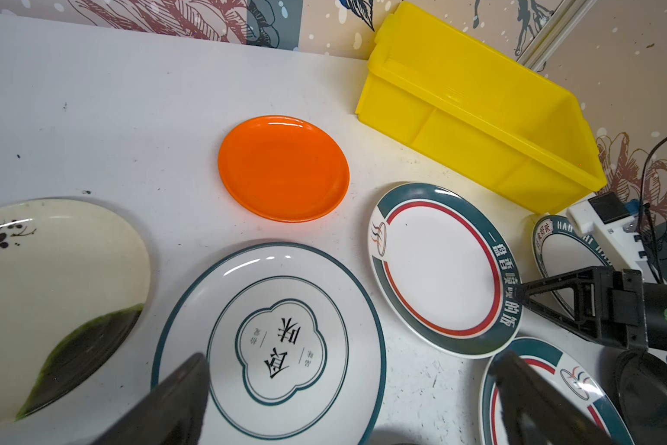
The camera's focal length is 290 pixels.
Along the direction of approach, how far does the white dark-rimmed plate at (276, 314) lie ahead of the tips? approximately 13.0 centimeters
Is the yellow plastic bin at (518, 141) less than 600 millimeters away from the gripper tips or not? yes
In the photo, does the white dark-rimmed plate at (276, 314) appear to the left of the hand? yes
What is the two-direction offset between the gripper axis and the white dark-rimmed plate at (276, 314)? 6.7 centimeters to the left / 11.9 centimeters down
